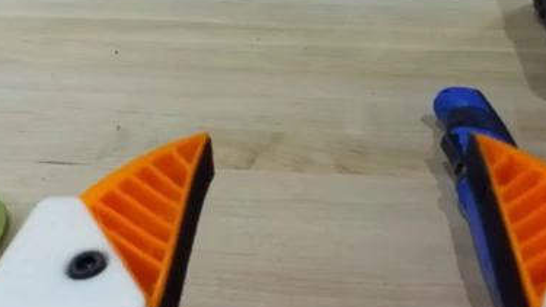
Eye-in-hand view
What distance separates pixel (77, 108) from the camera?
49 centimeters or so.

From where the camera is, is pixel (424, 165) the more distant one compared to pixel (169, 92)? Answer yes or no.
No

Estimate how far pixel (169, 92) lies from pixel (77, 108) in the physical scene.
I'd say 8 centimeters.

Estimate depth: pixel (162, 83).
It's 51 centimeters away.

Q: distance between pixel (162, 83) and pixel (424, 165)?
Approximately 25 centimeters.

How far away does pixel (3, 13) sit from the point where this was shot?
Around 64 centimeters.

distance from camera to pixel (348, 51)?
Depth: 53 centimeters.

